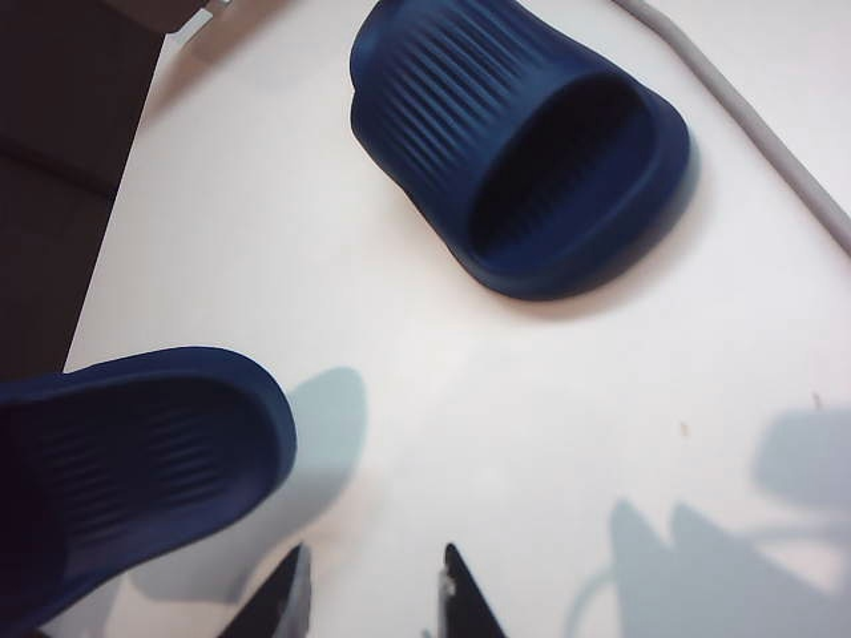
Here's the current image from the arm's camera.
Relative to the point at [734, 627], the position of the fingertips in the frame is higher.
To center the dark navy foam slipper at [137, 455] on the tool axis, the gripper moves 4.6 inches left and 3.9 inches down.
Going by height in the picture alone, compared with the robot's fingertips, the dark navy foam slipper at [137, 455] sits higher.
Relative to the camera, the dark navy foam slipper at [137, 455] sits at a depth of 10.0 inches.
